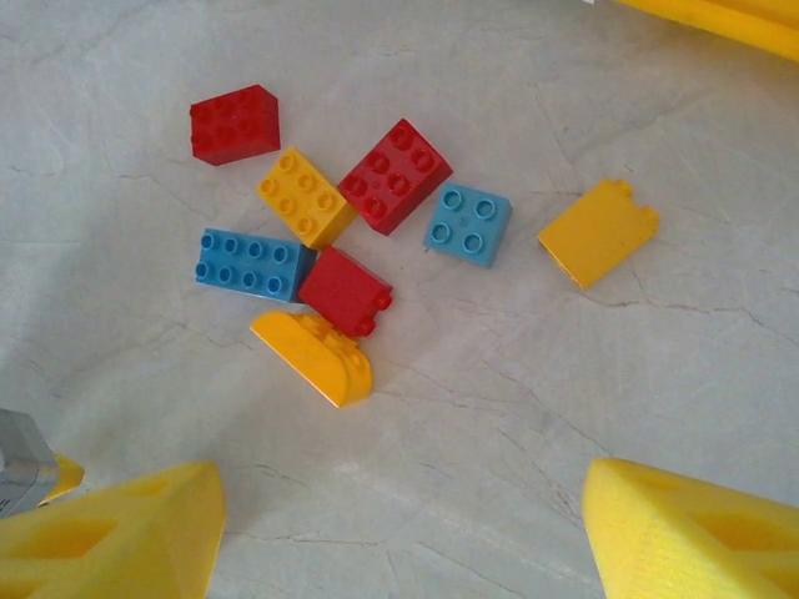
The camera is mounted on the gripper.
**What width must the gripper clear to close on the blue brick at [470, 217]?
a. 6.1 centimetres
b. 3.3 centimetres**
b

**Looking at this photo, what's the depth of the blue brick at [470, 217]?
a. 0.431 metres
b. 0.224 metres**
b

